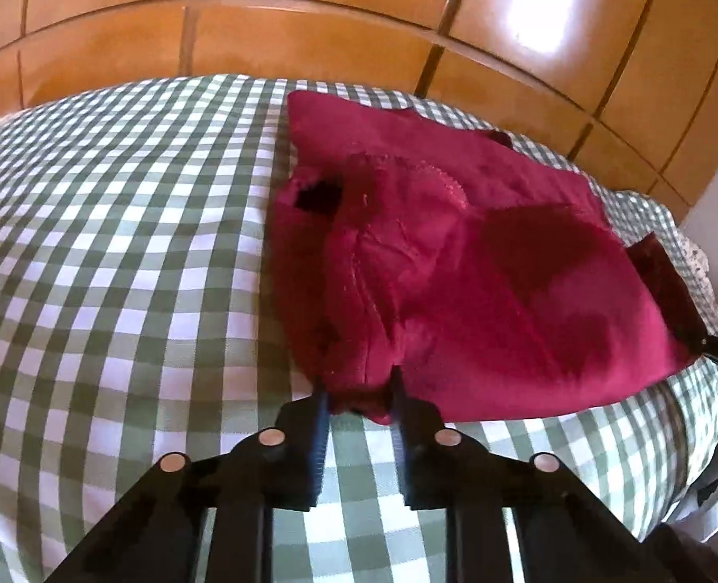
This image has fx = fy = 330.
> Range to the spot at 291,143?
Around 28 centimetres
> From the camera, how far is the spot at 235,405?
Around 12 centimetres
> What's the range from the camera to the spot at 286,378?
Around 14 centimetres
> the spot at 532,433 vs the spot at 240,85, which is further away
The spot at 240,85
> How far away from the viewer does the spot at 346,311 sit?
Around 13 centimetres
> Along the viewing direction, how far away is the spot at 78,259?
Around 15 centimetres
> I need the actual distance from the spot at 532,433 to the spot at 291,143, not the on-screen one.
Around 30 centimetres
